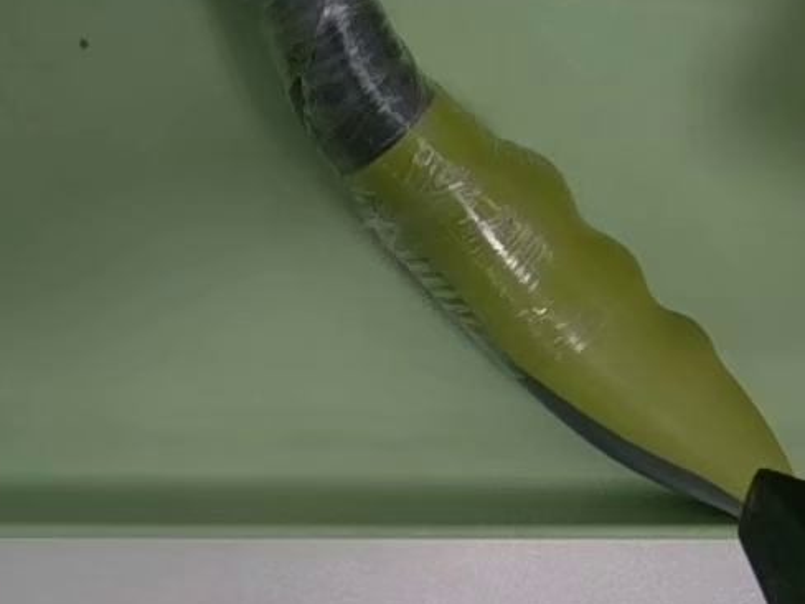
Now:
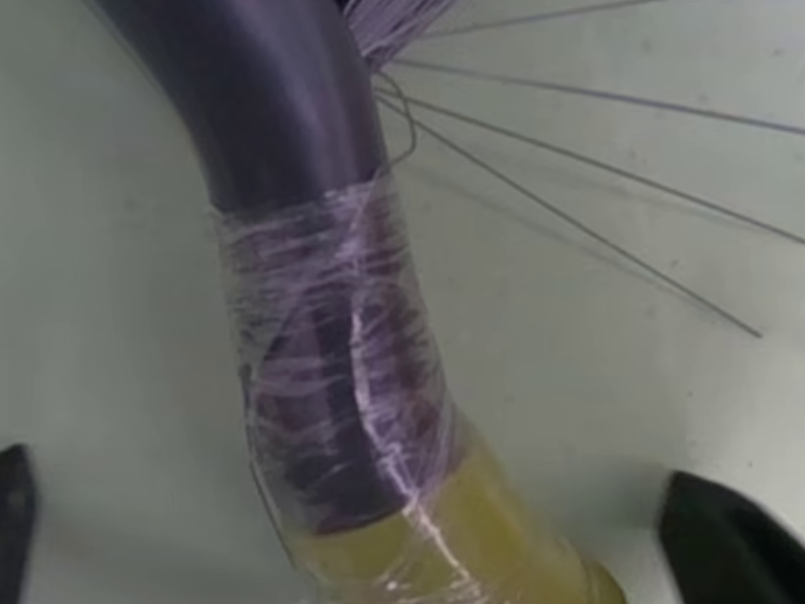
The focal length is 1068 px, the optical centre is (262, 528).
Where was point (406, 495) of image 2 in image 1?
[405, 125]
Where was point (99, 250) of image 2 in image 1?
[179, 53]
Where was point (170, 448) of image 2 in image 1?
[253, 170]
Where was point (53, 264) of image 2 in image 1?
[153, 71]
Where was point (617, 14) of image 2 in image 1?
out of view
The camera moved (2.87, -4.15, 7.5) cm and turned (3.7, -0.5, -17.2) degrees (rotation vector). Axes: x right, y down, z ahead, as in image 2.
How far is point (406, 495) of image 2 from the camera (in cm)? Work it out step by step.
Match in image 1: (405, 125)
Lens distortion: small
With the camera's turn undone = (405, 125) rotated by (-3.7, 0.5, 17.2) degrees = (512, 260)
Parallax in y = 260 - 495 = -235 px
Pixels from centre = 260 - 528 = -268 px
Depth = (focal length * move down - pixels from centre * move ahead) / parallax = (1068 * (-4.15) - (-268) * 7.5) / (-235) = (-4432.2 - (-2010)) / (-235) = -2422.2 / (-235) = 10.3 cm
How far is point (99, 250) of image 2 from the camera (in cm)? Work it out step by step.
Match in image 1: (179, 53)
Lens distortion: small
With the camera's turn undone = (179, 53) rotated by (-3.7, 0.5, 17.2) degrees = (321, 131)
Parallax in x = 321 - 99 = 222 px
Pixels from centre = 321 - 262 = 59 px
Depth = (focal length * move right - pixels from centre * move ahead) / parallax = (1068 * 2.87 - 59 * 7.5) / 222 = (3065.16 - 442.5) / 222 = 2622.66 / 222 = 11.8 cm
